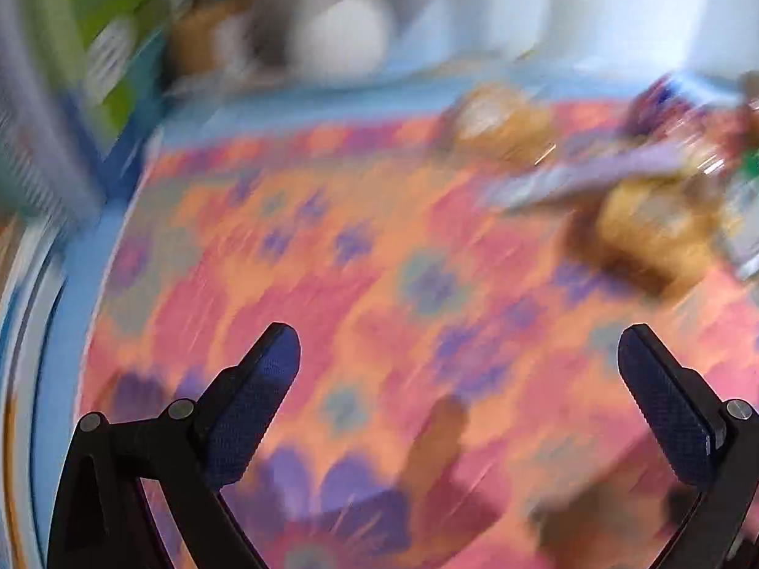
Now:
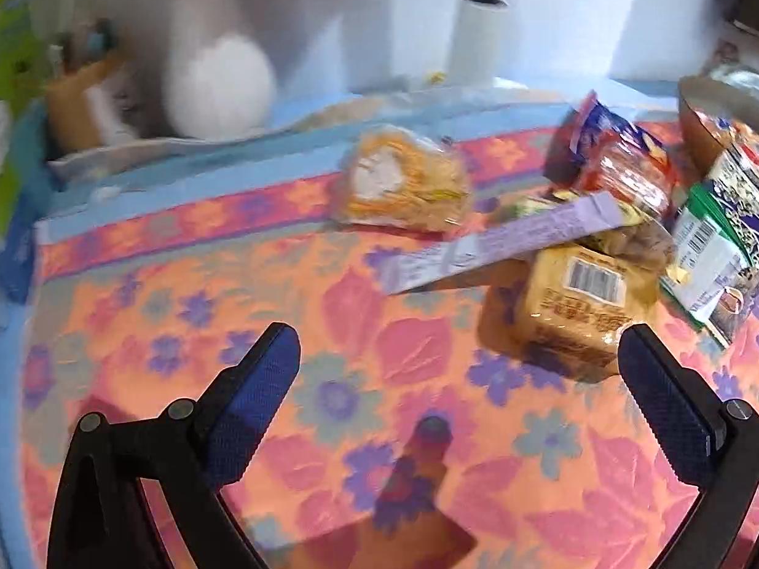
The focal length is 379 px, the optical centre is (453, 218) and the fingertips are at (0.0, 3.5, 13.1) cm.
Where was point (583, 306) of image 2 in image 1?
[647, 236]
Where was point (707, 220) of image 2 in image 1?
[755, 184]
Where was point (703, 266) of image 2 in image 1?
[752, 223]
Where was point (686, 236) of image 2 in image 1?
[737, 196]
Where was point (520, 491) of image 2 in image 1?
[581, 387]
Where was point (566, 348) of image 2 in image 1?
[634, 264]
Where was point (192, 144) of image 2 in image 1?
[311, 84]
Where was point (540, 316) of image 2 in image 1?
[611, 240]
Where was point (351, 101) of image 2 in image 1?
[453, 62]
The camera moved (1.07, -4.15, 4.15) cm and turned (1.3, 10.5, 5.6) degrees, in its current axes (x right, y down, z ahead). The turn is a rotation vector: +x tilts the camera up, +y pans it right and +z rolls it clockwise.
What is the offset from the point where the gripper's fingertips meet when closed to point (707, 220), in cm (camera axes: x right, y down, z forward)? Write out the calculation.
In image 1: (755, 184)
Lens distortion: too large to triangulate
Depth ~ 20.4 cm
Right of the camera ~ 16.3 cm
Down from the camera ~ 0.2 cm
Offset = (right, down, depth) - fingertips = (16.3, 0.2, 20.4) - (0.0, 3.5, 13.1) = (16.3, -3.3, 7.3) cm
Between the fingers? no
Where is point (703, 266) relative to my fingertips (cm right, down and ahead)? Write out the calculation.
In image 1: (752, 223)
Lens distortion: too large to triangulate
Depth ~ 20.5 cm
Right of the camera ~ 16.2 cm
Down from the camera ~ 3.1 cm
Offset = (right, down, depth) - fingertips = (16.2, 3.1, 20.5) - (0.0, 3.5, 13.1) = (16.2, -0.4, 7.4) cm
Between the fingers? no
